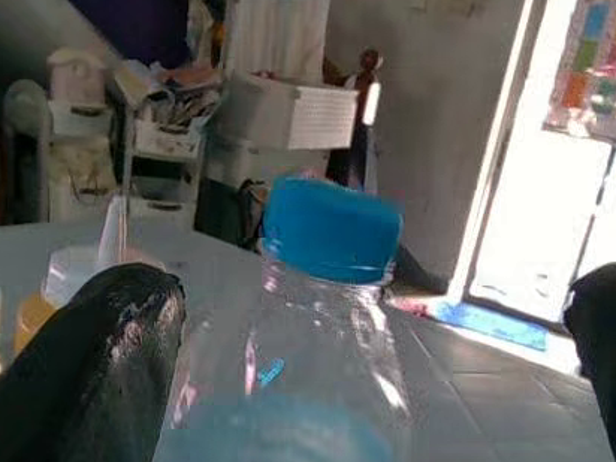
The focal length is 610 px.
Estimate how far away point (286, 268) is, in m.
0.133
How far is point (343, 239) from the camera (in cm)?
12.9
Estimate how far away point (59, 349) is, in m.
0.069
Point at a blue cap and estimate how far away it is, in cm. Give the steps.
Position in the image: (335, 232)
Endpoints: (266, 214), (395, 250)
Apparent size = √((395 - 266)² + (250 - 214)²) = 134 px
Actual size ≈ 3.0 cm
Distance = focal length × actual size / apparent size = 610 × 3.0 / 134 = 13.7 cm
